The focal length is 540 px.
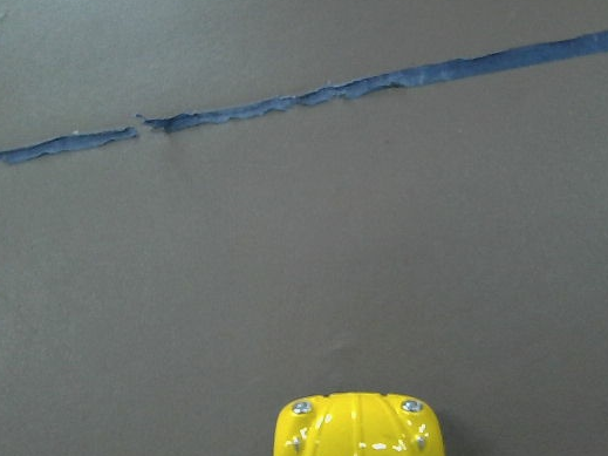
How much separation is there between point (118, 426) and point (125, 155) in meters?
0.106

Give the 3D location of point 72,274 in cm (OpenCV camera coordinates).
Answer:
(-8.8, 1.8, 20.9)

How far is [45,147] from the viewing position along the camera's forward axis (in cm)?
23.4

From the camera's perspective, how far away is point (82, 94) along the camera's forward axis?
0.242 m

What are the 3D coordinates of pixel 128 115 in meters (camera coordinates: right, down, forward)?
(-0.074, -0.047, 0.234)

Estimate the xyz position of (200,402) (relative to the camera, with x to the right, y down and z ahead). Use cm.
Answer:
(-3.5, 5.9, 18.3)

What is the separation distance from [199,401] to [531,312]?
0.378 ft

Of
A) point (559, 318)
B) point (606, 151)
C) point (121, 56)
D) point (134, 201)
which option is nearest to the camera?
point (559, 318)

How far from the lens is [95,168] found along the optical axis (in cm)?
22.6

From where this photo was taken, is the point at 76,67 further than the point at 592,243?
Yes

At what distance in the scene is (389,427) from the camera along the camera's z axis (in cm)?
13.3

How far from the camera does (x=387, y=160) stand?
20.8cm

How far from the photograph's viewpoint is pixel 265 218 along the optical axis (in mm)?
206

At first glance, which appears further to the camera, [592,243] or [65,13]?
[65,13]

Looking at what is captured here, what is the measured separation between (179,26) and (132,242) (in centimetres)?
10.4

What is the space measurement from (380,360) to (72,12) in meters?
0.214

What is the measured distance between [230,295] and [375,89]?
0.101m

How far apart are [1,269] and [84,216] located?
3.7cm

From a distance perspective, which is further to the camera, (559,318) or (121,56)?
(121,56)

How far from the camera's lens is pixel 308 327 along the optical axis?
188 mm

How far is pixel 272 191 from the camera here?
0.210m

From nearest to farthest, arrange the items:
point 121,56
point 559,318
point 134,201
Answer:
1. point 559,318
2. point 134,201
3. point 121,56

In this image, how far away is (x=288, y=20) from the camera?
0.242 metres
